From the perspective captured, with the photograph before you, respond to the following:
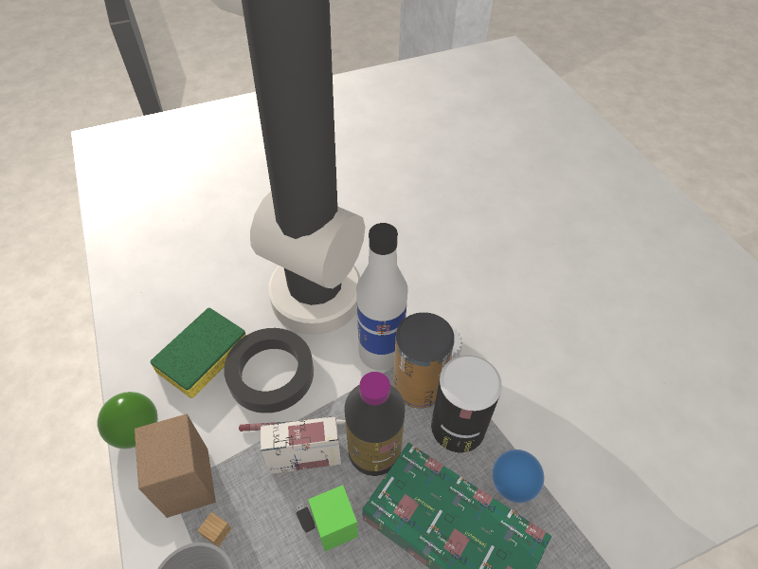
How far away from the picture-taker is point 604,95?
7.788ft

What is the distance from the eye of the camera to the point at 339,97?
3.705ft

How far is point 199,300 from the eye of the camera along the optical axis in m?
0.82

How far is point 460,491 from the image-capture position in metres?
0.61

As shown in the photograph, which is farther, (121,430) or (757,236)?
(757,236)

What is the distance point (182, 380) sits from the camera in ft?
2.31

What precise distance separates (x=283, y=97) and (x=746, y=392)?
2.220ft

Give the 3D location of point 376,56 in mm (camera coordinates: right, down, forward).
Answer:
(-11, -1025, 2547)

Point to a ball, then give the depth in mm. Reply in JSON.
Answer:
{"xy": [517, 476], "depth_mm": 605}

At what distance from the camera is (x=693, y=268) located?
0.86 meters

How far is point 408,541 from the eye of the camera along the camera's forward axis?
1.899 feet

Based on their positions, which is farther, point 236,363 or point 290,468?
point 236,363

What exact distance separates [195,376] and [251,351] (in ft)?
0.26

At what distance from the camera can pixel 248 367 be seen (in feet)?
2.46

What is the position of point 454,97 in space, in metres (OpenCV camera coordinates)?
(0.151, -0.374, 1.132)

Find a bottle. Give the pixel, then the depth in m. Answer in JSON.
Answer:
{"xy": [380, 300], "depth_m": 0.633}

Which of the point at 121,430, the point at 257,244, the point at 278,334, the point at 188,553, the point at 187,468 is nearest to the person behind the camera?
the point at 188,553

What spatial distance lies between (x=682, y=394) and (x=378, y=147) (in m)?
0.63

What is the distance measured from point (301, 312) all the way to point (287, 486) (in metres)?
0.22
